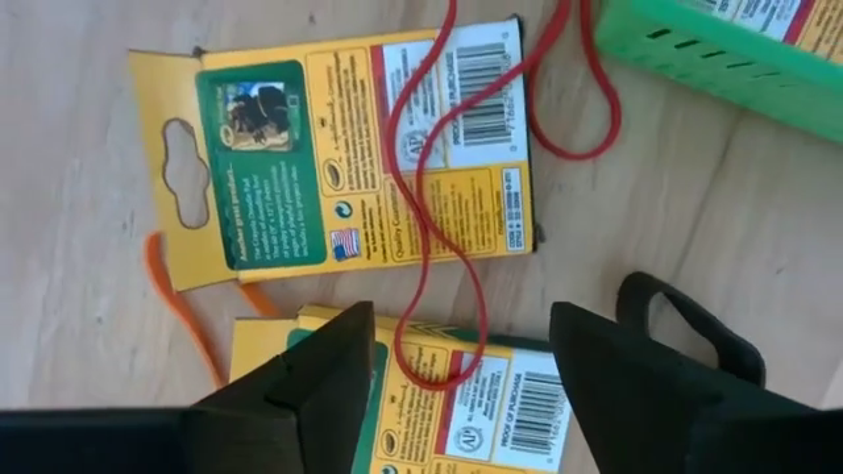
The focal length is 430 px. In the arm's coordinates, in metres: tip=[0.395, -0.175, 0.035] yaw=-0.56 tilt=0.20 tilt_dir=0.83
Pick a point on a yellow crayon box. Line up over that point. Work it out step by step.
Yellow crayon box: at (282, 107)
Spot straight below the gripper: (451, 282)
Offset right in the image ≈ -0.052 m
Offset up in the image ≈ 0.056 m
Image right, in the arm's axes = (cos(yaw), sin(yaw)) = (cos(-0.56), sin(-0.56)) = (0.847, -0.531)
Image up, in the arm's axes = (-sin(yaw), cos(yaw)) = (0.531, 0.847)
Move = offset right × image right + offset up × image up = -0.052 × (0.847, -0.531) + 0.056 × (0.531, 0.847) = (-0.014, 0.075) m
New position = tip + move = (0.395, -0.175) + (-0.014, 0.075) = (0.381, -0.100) m
Length of the move = √((-0.014)² + 0.075²) = 0.076 m
Lined up before the move (within 0.02 m)? 0.076 ≥ 0.02, so no
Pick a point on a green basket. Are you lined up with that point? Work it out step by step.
Green basket: at (721, 58)
Spot straight below the gripper: (451, 282)
Offset right in the image ≈ 0.056 m
Offset up in the image ≈ 0.062 m
Image right, in the arm's axes = (cos(yaw), sin(yaw)) = (cos(-0.56), sin(-0.56)) = (0.847, -0.531)
Image up, in the arm's axes = (-sin(yaw), cos(yaw)) = (0.531, 0.847)
Move = offset right × image right + offset up × image up = 0.056 × (0.847, -0.531) + 0.062 × (0.531, 0.847) = (0.080, 0.023) m
New position = tip + move = (0.395, -0.175) + (0.080, 0.023) = (0.475, -0.152) m
Length of the move = √(0.080² + 0.023²) = 0.083 m
Lined up (within 0.02 m)? 0.083 ≥ 0.02, so no
